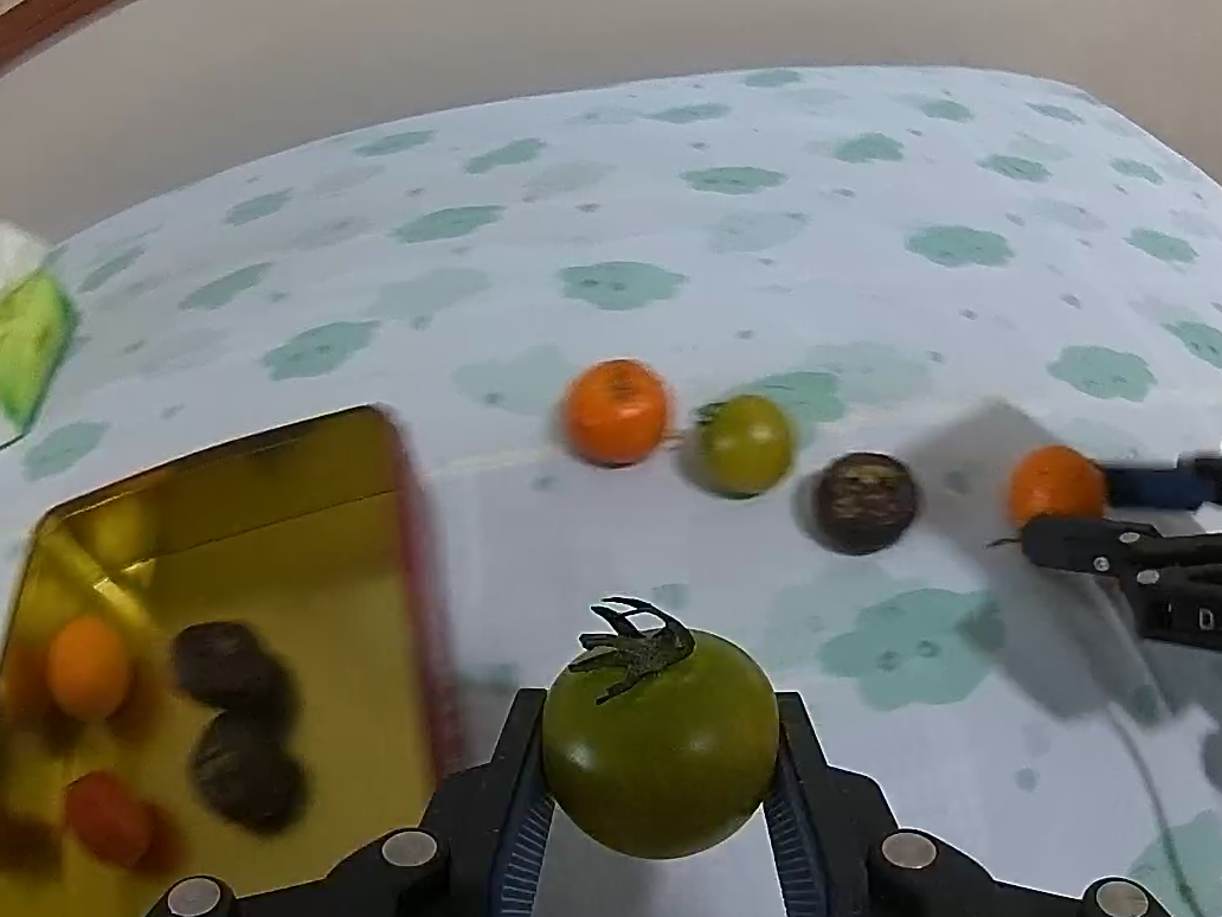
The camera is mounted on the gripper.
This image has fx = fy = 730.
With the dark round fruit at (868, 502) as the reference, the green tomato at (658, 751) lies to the left in the picture.
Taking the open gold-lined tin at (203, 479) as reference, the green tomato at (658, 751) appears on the right side in the photo.
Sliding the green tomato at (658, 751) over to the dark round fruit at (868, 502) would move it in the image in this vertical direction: up.
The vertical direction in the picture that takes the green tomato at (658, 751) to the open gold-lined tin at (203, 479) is up.
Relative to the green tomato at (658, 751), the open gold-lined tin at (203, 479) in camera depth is farther.
